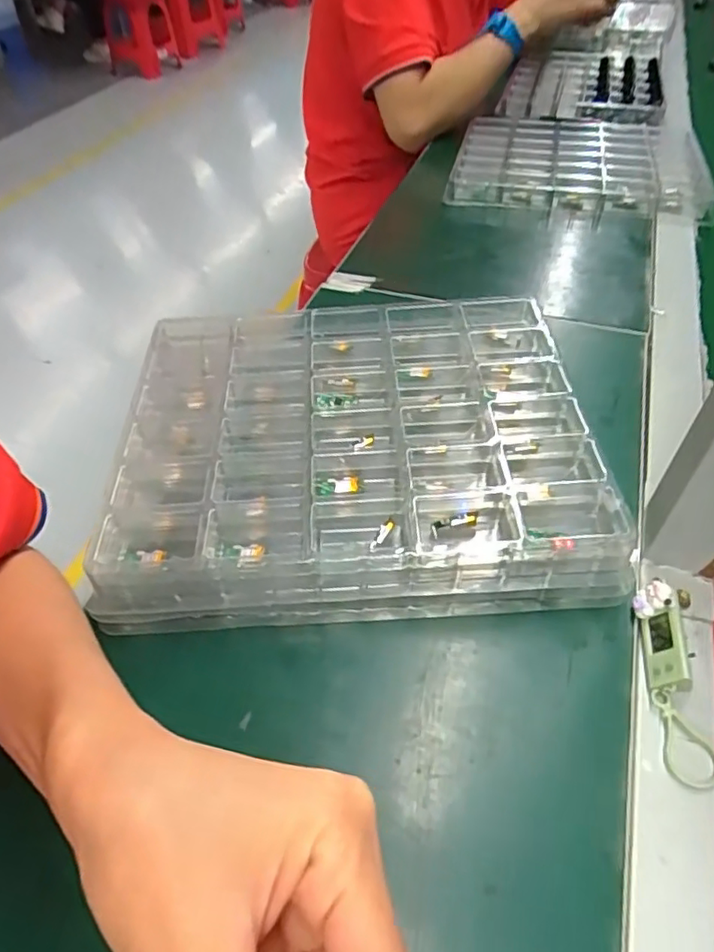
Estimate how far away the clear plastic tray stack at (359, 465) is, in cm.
40.7
